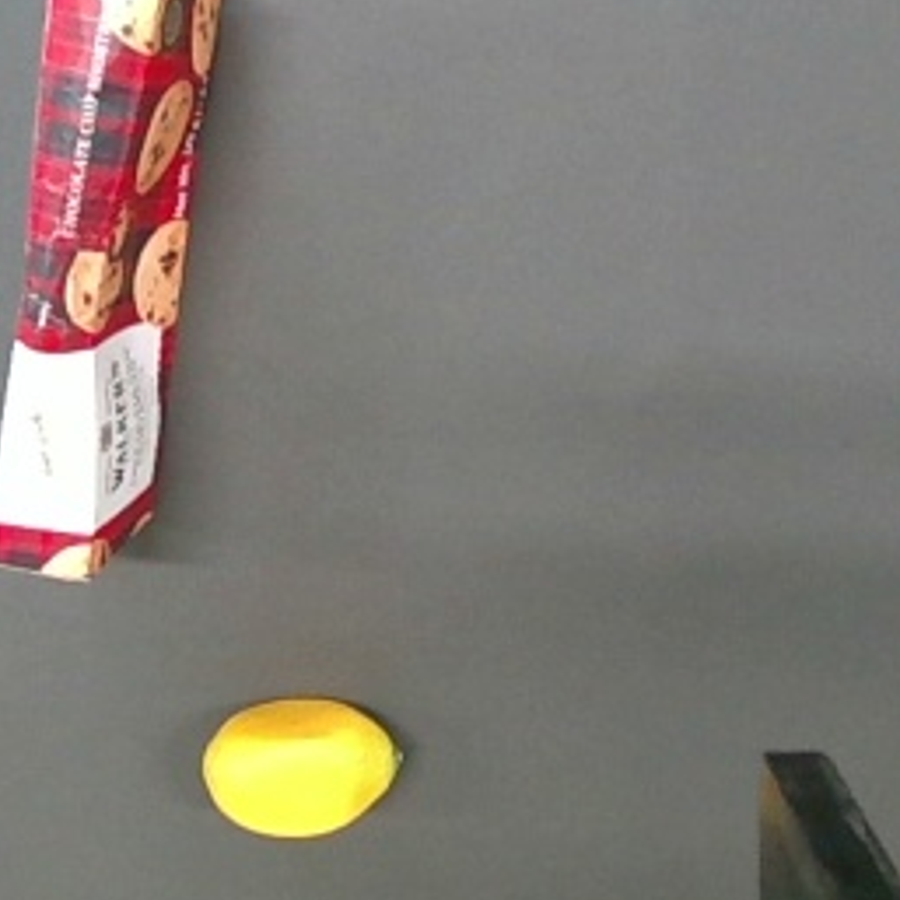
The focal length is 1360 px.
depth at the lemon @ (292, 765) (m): 0.563
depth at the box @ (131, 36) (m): 0.465
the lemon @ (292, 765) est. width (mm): 56
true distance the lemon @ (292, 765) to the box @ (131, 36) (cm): 30.1
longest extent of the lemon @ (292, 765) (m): 0.081
